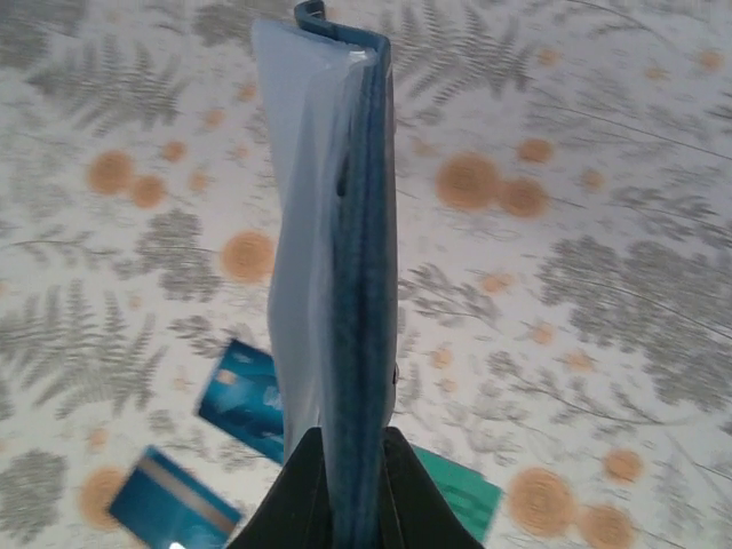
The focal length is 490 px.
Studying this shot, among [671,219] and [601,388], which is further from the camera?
[671,219]

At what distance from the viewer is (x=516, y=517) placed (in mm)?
305

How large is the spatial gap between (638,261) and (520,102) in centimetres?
14.5

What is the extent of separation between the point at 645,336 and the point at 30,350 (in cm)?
44.4

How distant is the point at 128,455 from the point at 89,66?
337 mm

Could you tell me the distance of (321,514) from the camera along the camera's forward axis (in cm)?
6.6

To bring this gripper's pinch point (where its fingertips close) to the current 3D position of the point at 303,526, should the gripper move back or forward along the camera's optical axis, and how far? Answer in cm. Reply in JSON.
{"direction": "back", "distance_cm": 3.6}

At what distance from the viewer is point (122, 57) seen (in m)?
0.43

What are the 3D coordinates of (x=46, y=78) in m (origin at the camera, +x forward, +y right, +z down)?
(0.432, -0.290, -0.178)

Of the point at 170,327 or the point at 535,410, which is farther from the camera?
the point at 170,327

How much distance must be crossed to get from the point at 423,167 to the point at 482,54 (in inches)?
4.25

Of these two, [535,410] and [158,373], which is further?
[158,373]

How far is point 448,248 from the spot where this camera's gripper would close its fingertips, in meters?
0.27

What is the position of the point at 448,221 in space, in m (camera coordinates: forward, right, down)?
(0.359, 0.060, -0.039)

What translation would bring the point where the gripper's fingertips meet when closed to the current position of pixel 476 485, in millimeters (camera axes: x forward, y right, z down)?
(217, 71, 99)

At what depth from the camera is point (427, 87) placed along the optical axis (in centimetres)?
39.0

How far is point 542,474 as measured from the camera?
310mm

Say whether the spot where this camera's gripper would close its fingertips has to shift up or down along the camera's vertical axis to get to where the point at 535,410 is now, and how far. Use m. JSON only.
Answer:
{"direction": "down", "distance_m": 0.053}

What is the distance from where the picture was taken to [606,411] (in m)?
0.32

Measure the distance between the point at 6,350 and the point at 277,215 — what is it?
0.24 m

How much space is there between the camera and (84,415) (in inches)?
13.73

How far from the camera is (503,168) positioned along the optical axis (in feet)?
1.20

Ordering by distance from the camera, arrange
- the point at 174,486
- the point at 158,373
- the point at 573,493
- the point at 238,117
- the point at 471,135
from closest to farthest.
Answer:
the point at 573,493 → the point at 174,486 → the point at 158,373 → the point at 471,135 → the point at 238,117

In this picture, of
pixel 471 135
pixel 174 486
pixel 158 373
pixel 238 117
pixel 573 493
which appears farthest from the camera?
pixel 238 117

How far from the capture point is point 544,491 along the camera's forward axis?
1.009 ft

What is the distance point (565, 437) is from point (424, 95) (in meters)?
0.27

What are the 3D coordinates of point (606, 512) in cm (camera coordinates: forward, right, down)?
(30.1, 14.7, 14.6)
